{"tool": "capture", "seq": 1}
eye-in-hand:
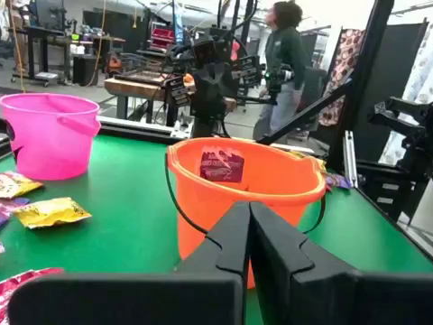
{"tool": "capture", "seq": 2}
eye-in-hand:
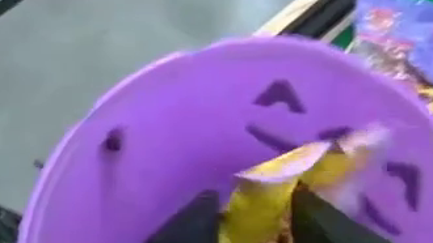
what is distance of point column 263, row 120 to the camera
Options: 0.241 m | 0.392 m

0.241 m

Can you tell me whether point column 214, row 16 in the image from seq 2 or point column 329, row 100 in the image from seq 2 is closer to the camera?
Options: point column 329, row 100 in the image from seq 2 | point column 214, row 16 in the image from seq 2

point column 329, row 100 in the image from seq 2

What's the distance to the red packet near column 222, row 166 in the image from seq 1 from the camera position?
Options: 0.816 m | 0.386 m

0.386 m

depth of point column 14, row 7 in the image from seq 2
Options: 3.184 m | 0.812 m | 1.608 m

1.608 m

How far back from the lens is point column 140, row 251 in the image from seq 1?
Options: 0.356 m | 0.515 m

0.356 m

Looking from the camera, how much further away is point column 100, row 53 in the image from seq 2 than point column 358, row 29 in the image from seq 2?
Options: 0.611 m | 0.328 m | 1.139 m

1.139 m

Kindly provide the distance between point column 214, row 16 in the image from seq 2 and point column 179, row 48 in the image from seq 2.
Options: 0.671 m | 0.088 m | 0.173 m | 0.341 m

0.173 m

